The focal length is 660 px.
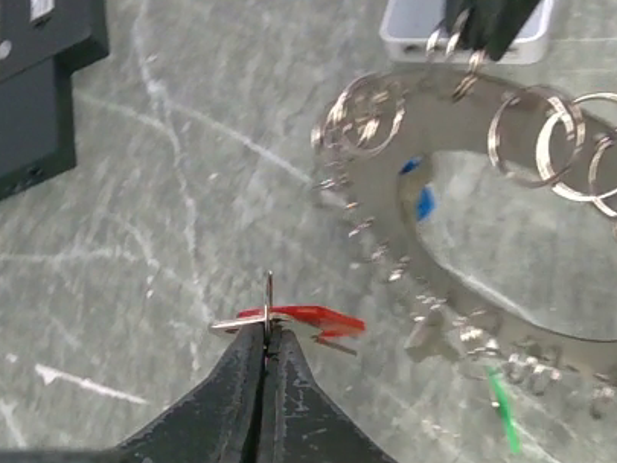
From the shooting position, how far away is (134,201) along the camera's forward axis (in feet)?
1.59

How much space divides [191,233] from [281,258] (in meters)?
0.07

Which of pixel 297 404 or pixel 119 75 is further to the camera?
pixel 119 75

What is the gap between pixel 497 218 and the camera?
382 mm

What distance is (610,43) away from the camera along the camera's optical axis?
0.40m

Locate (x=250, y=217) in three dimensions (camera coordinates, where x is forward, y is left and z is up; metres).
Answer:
(0.443, 0.039, 0.009)

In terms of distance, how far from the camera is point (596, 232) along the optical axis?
359 mm

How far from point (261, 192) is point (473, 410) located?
19.9 centimetres

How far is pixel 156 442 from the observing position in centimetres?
8.1

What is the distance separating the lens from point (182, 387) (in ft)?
1.34

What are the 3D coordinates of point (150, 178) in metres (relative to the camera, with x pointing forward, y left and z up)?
(0.489, 0.118, 0.039)

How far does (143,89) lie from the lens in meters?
0.53

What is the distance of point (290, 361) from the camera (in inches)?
4.55

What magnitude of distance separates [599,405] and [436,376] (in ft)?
0.27

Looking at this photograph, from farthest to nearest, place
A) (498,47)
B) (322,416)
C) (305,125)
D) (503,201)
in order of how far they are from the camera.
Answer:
(305,125) > (503,201) > (498,47) > (322,416)

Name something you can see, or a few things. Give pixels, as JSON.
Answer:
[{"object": "small red plastic-headed key", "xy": [310, 320]}, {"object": "thin silver split rings", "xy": [602, 151]}]

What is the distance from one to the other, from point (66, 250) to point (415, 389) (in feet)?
0.93

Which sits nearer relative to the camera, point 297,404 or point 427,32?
point 297,404
